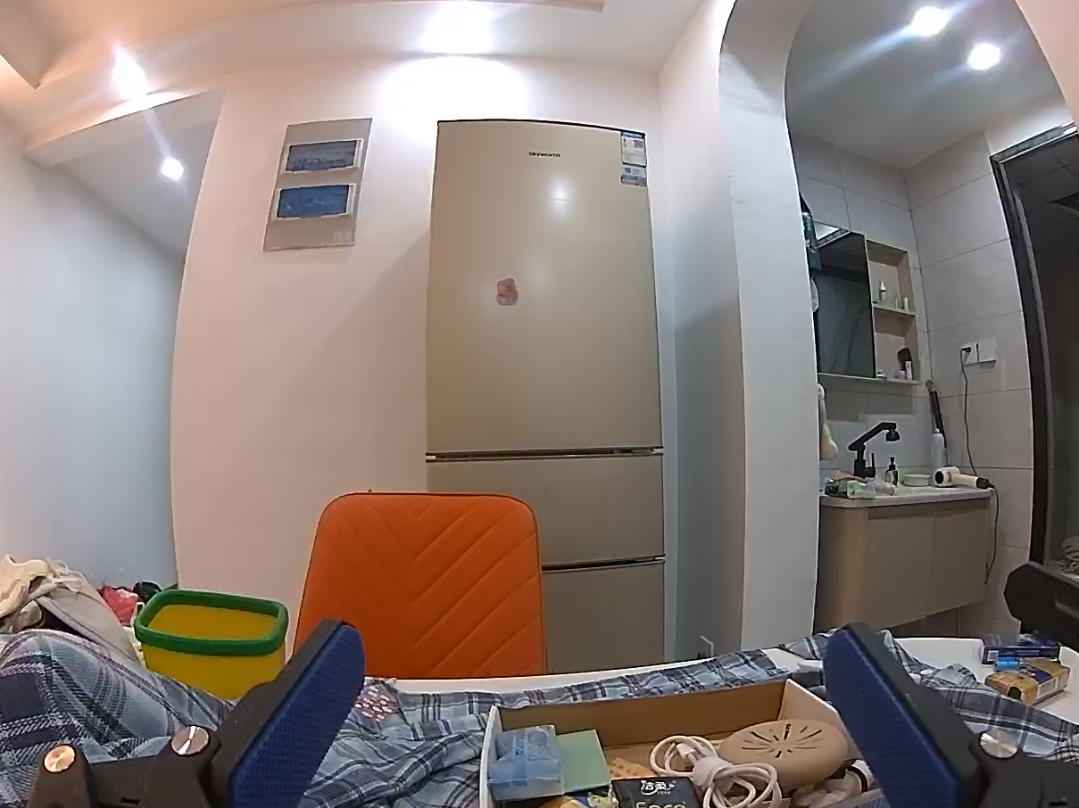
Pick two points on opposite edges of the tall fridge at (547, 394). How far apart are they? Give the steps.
Real size: about 50.7 cm
Edges: (427, 397), (659, 393)
Size in the image = sqrt((659 - 427)^2 + (397 - 393)^2) = 232 px
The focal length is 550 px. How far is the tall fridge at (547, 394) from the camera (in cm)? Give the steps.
Depth = focal length * real size / size in the image = 550 * 50.7 / 232 = 120.2 cm
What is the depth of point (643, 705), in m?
0.392
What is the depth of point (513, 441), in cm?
114.4
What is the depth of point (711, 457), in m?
1.549
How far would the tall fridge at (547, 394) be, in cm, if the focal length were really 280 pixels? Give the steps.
Depth = focal length * real size / size in the image = 280 * 50.7 / 232 = 61.2 cm
